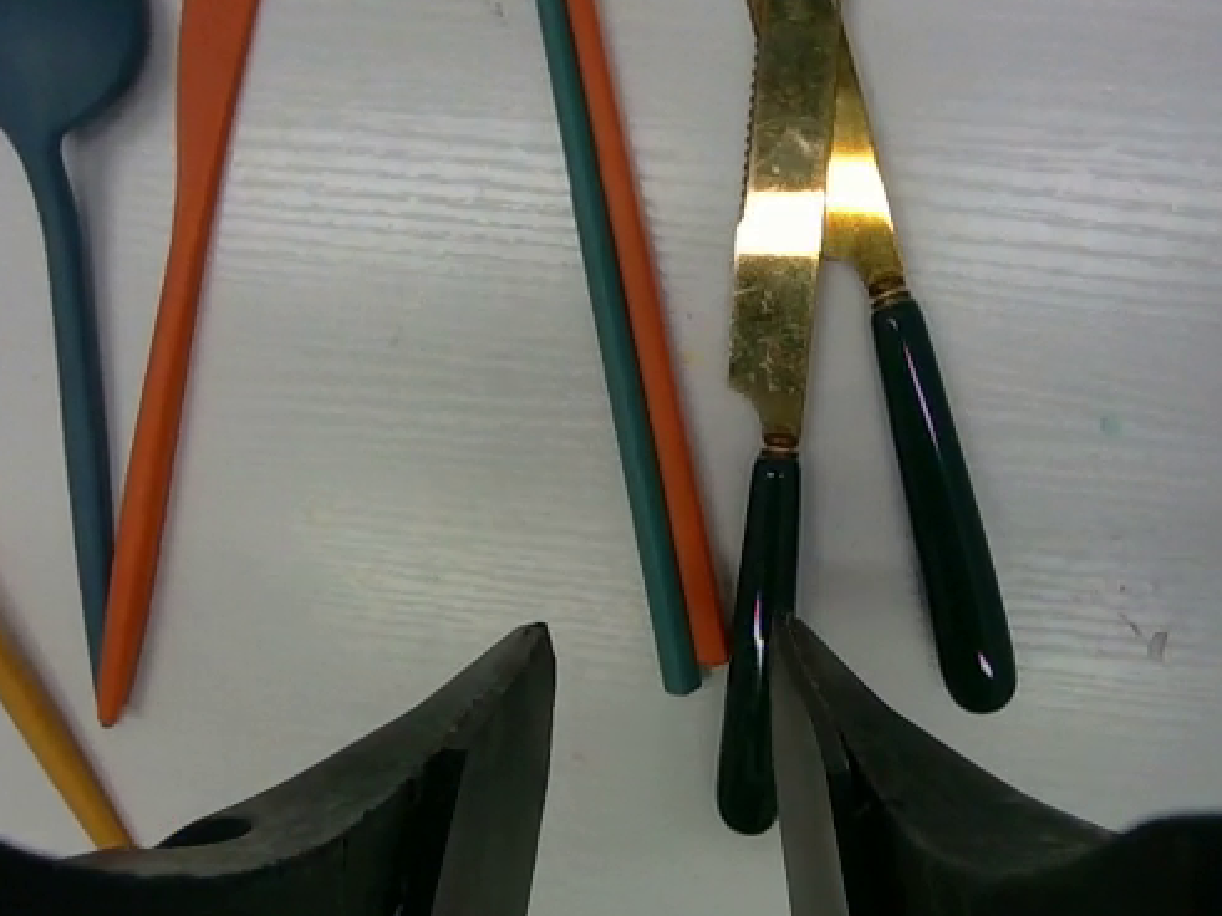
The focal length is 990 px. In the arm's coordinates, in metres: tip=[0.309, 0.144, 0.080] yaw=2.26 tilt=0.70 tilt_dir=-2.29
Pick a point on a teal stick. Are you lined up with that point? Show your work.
Teal stick: pixel (635, 449)
Where the gripper would land if it went straight down: (705, 564)
Offset right in the image: about -0.014 m
Offset up in the image: about 0.024 m
Image right, in the arm's axes = (cos(yaw), sin(yaw)) = (cos(2.26), sin(2.26)) = (-0.636, 0.772)
Image up, in the arm's axes = (-sin(yaw), cos(yaw)) = (-0.772, -0.636)
Move = offset right * image right + offset up * image up = -0.014 * (-0.636, 0.772) + 0.024 * (-0.772, -0.636) = (-0.010, -0.026) m
New position = tip + move = (0.309, 0.144) + (-0.010, -0.026) = (0.299, 0.118) m
Length of the move = sqrt((-0.010)^2 + (-0.026)^2) = 0.028 m
Lined up (within 0.02 m)? 0.028 >= 0.02, so no
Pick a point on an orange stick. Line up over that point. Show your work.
Orange stick: pixel (643, 292)
Where the gripper would land if it went straight down: (705, 564)
Offset right in the image: about -0.012 m
Offset up in the image: about 0.055 m
Image right, in the arm's axes = (cos(yaw), sin(yaw)) = (cos(2.26), sin(2.26)) = (-0.636, 0.772)
Image up, in the arm's axes = (-sin(yaw), cos(yaw)) = (-0.772, -0.636)
Move = offset right * image right + offset up * image up = -0.012 * (-0.636, 0.772) + 0.055 * (-0.772, -0.636) = (-0.035, -0.044) m
New position = tip + move = (0.309, 0.144) + (-0.035, -0.044) = (0.274, 0.100) m
Length of the move = sqrt((-0.035)^2 + (-0.044)^2) = 0.056 m
Lined up before moving (within 0.02 m)? 0.056 >= 0.02, so no
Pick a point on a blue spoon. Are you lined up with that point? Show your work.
Blue spoon: pixel (46, 31)
Where the gripper would land if it went straight down: (705, 564)
Offset right in the image: about -0.128 m
Offset up in the image: about 0.107 m
Image right, in the arm's axes = (cos(yaw), sin(yaw)) = (cos(2.26), sin(2.26)) = (-0.636, 0.772)
Image up, in the arm's axes = (-sin(yaw), cos(yaw)) = (-0.772, -0.636)
Move = offset right * image right + offset up * image up = -0.128 * (-0.636, 0.772) + 0.107 * (-0.772, -0.636) = (-0.001, -0.167) m
New position = tip + move = (0.309, 0.144) + (-0.001, -0.167) = (0.308, -0.023) m
Length of the move = sqrt((-0.001)^2 + (-0.167)^2) = 0.167 m
Lined up (within 0.02 m)? 0.167 >= 0.02, so no
